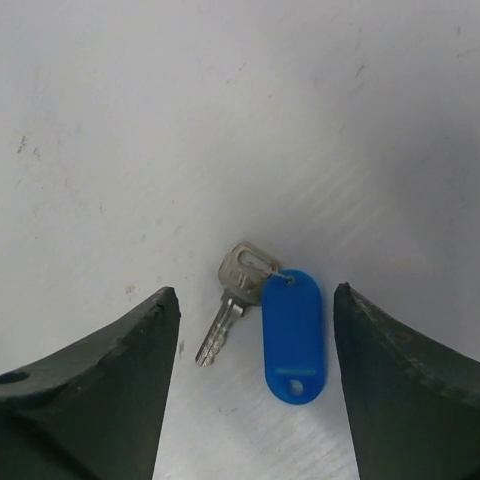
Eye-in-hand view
> If you want to line up with the blue-tagged key, is it a left or a right move?
A. left
B. right
B
